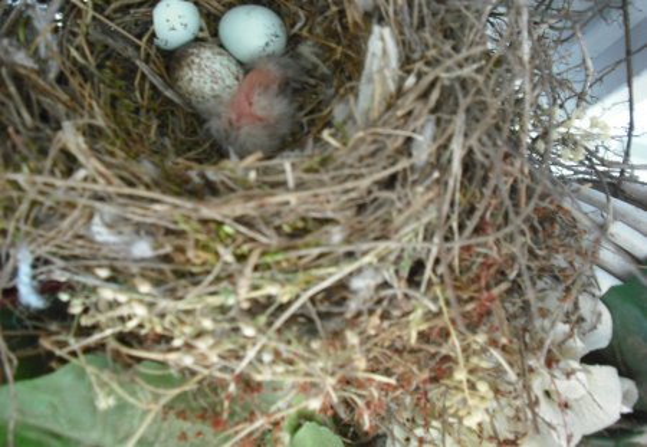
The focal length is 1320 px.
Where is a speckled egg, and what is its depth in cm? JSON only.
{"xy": [204, 75], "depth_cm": 38.9}
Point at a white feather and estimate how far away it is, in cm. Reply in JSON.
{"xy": [28, 280], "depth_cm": 33.5}
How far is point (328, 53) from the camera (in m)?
0.395
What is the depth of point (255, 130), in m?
0.375
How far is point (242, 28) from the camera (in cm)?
39.0
